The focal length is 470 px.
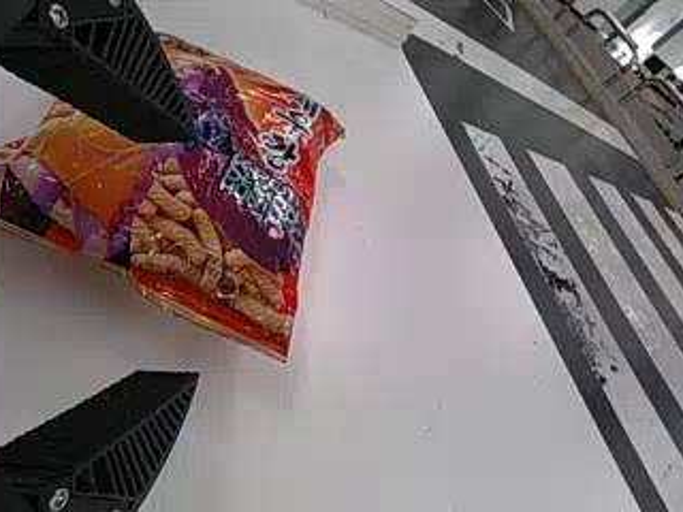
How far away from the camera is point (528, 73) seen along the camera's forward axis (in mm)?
4550

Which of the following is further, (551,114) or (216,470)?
(551,114)

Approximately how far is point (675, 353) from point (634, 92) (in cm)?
469.6

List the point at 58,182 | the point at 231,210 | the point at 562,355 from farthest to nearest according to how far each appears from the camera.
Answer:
1. the point at 562,355
2. the point at 231,210
3. the point at 58,182

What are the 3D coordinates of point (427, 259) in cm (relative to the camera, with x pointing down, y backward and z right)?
(0.3, -41.3, 7.8)

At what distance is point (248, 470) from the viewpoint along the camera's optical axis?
0.746 feet

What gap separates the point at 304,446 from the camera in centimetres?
25.0

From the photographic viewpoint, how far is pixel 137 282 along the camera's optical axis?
215 millimetres

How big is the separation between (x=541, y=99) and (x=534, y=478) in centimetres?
460.4

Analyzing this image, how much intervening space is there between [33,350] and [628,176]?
5493 mm

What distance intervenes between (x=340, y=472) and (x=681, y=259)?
4.91 m

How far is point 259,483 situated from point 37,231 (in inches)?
6.04

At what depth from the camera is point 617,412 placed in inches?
76.94

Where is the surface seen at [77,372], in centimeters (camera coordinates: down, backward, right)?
(5.2, -21.1, -11.7)

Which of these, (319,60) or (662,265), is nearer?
(319,60)

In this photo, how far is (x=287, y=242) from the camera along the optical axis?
0.835 ft

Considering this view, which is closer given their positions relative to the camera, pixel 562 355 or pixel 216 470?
pixel 216 470

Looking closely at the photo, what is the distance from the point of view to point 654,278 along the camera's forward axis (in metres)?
3.29

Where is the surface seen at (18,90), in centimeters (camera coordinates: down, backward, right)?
(-9.6, -27.4, -18.7)

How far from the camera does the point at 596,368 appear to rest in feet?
6.78

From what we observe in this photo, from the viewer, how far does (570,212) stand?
3.02 m

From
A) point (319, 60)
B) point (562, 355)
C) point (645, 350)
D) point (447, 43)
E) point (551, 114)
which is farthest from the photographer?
point (551, 114)

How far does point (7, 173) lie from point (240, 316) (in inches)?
4.61
